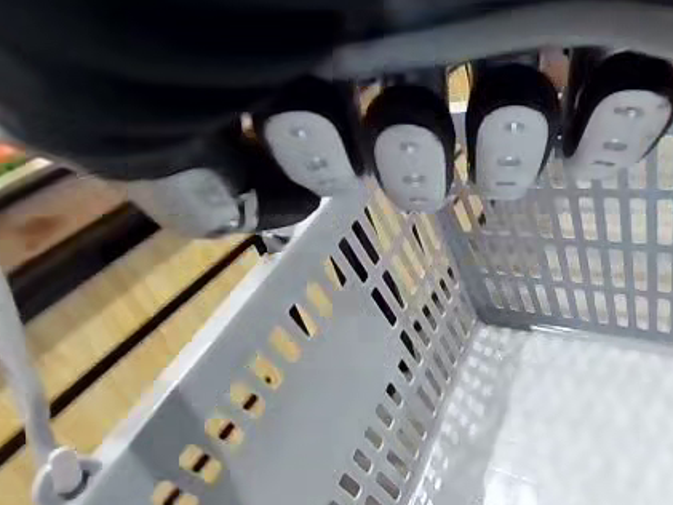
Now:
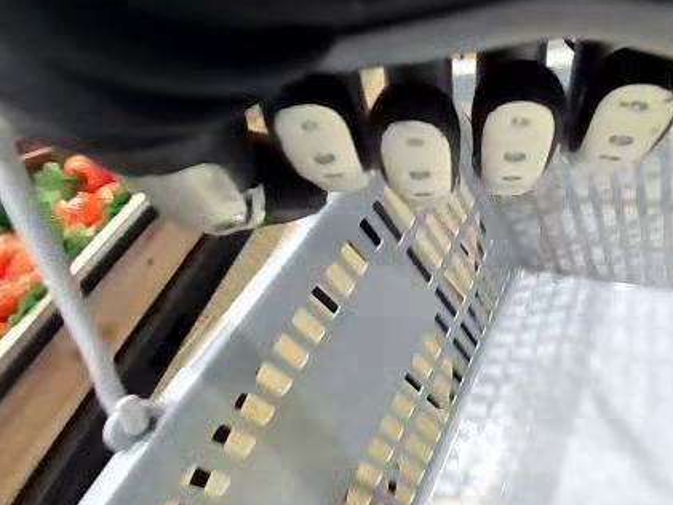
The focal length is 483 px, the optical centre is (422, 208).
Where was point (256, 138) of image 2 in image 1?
on the gripper
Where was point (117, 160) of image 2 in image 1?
on the gripper
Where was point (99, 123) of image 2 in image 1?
on the gripper
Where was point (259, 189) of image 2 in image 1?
on the gripper
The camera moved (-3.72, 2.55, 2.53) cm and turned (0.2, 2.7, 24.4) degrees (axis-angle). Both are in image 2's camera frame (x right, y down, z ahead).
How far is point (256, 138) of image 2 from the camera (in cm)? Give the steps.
Match in image 1: it moves with the camera, so can't triangulate
Depth ≈ 9.6 cm
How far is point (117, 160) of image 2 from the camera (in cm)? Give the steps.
Match in image 1: it moves with the camera, so can't triangulate
Depth ≈ 7.2 cm
